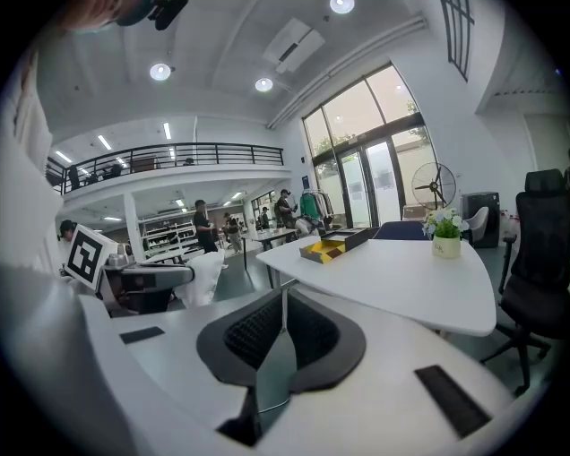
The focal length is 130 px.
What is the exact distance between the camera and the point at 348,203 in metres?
3.852

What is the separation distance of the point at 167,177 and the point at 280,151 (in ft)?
13.820

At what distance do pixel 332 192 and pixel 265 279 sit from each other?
3462 mm

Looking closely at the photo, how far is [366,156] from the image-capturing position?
3069mm

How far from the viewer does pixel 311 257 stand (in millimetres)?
694

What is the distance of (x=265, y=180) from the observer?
5322 millimetres

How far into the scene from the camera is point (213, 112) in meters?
3.640

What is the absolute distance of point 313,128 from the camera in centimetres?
419.3

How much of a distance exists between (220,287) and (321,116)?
5.666 meters

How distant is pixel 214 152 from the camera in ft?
12.637

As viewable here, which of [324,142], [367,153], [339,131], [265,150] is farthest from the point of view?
[265,150]

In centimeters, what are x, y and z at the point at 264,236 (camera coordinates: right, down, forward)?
(-30.3, 12.1, 202.3)

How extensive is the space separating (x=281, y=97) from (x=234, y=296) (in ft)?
21.971

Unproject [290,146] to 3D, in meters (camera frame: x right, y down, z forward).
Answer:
(0.221, -3.194, 4.811)

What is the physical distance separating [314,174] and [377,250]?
4.407m

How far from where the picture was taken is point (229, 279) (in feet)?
7.935

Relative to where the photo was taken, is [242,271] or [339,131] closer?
[242,271]

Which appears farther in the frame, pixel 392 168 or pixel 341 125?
pixel 341 125

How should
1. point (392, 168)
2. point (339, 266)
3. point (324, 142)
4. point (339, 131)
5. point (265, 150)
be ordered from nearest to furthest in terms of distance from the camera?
point (339, 266), point (392, 168), point (339, 131), point (324, 142), point (265, 150)

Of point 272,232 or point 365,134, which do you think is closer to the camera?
point 272,232

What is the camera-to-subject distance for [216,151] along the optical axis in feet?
12.374

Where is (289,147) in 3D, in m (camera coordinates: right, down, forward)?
(0.187, -3.187, 4.865)

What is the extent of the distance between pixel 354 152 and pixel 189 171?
4.671m
